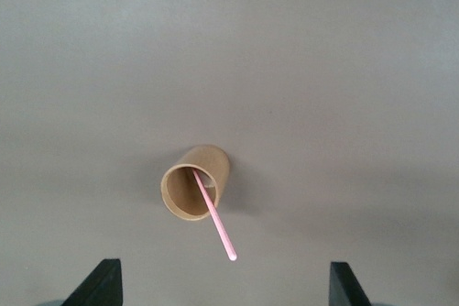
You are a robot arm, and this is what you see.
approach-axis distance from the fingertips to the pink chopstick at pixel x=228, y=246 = 25 centimetres
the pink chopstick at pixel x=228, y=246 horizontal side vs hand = left
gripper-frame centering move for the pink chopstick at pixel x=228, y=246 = left by 1 centimetre, then down by 9 centimetres
